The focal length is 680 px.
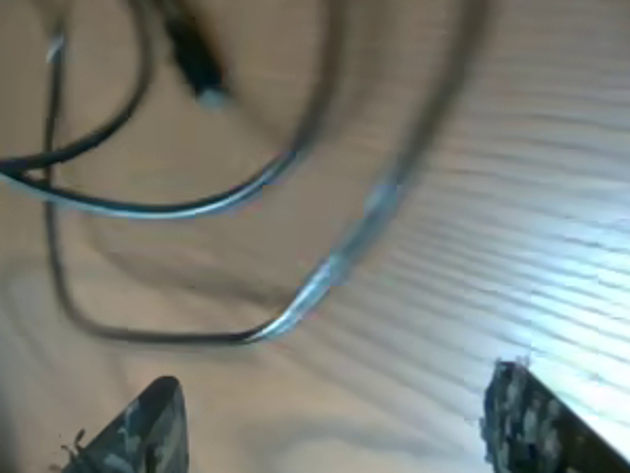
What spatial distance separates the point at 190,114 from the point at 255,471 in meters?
0.13

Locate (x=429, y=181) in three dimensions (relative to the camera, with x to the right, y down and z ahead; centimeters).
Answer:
(3.0, -1.4, 17.8)

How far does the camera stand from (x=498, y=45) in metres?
0.16

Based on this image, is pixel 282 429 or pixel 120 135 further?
pixel 120 135

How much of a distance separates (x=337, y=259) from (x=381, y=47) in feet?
0.21

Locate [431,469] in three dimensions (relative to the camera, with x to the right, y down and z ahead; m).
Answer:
(0.034, 0.067, 0.201)

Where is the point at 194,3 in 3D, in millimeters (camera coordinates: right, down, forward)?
(-41, -78, 224)

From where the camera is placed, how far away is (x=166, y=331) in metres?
0.28

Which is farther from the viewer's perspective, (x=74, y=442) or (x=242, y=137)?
(x=74, y=442)

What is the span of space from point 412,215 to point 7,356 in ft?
1.02

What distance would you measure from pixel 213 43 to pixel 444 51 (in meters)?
0.09

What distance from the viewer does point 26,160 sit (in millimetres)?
328

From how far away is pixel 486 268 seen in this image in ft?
0.57

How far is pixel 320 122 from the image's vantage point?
19.9 cm

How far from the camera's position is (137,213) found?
10.86 inches

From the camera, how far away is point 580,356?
16.1cm

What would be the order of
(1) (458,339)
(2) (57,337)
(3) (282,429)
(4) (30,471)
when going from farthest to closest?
(4) (30,471)
(2) (57,337)
(3) (282,429)
(1) (458,339)

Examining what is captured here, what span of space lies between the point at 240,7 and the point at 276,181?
0.183 ft

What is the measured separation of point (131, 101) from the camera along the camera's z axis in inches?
10.26

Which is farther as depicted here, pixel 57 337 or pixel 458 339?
pixel 57 337

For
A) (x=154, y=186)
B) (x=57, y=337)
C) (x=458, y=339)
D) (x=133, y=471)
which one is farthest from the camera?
(x=57, y=337)

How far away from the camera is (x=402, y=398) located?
0.20 m

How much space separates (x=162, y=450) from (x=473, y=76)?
0.11 metres
